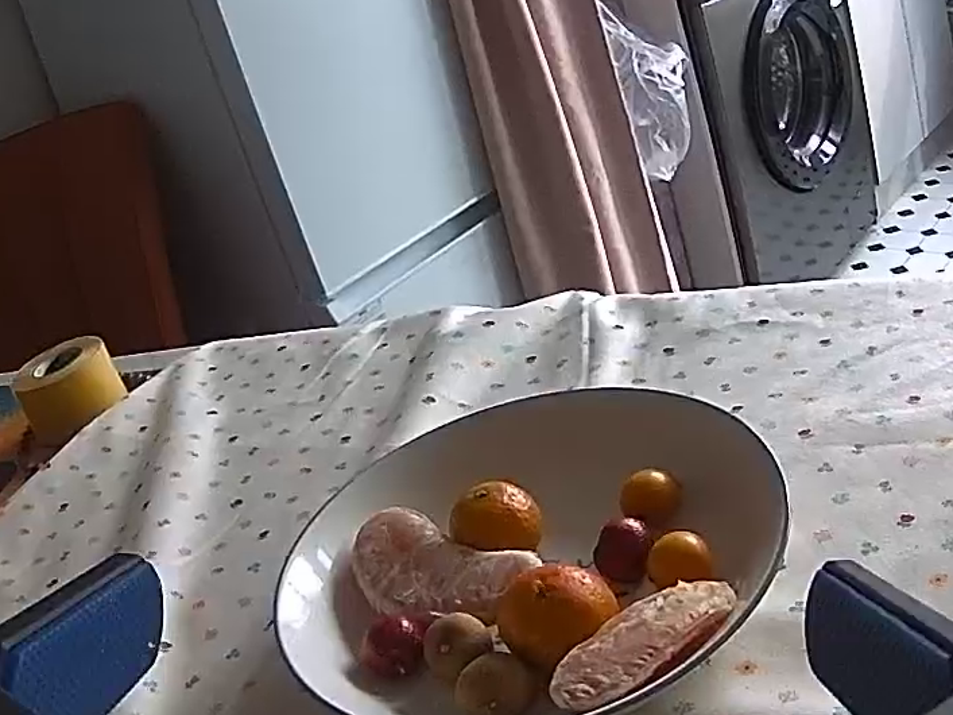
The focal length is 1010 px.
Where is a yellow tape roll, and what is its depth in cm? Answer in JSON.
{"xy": [72, 379], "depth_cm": 69.2}
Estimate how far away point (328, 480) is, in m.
0.545
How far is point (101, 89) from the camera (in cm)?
135.6
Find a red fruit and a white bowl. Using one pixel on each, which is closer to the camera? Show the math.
Red fruit: pixel (394, 648), depth ≈ 37.3 cm
White bowl: pixel (566, 447), depth ≈ 46.5 cm
Depths: 37.3 < 46.5
Answer: red fruit
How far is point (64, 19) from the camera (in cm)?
134.3
